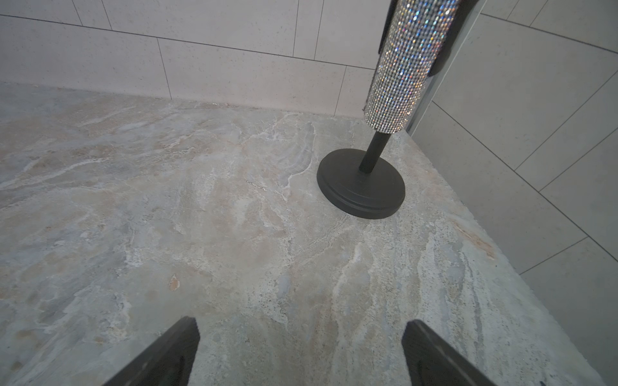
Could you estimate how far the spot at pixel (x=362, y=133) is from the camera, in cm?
About 38.9 cm.
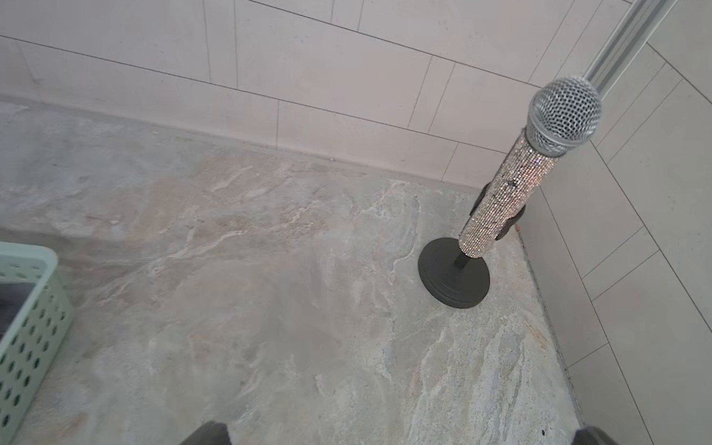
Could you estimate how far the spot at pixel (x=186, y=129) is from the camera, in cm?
About 60.7 cm.
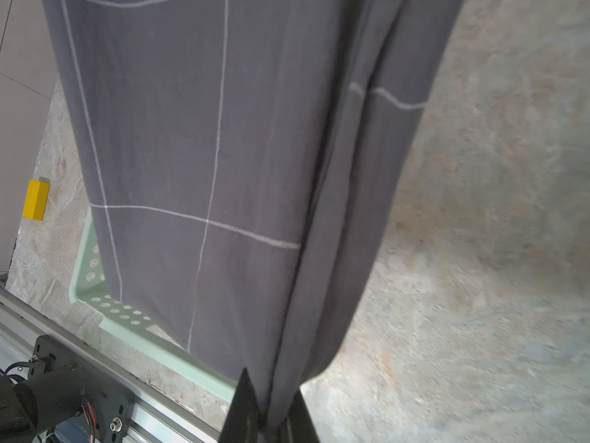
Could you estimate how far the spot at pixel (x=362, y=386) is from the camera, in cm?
About 24.0 cm.
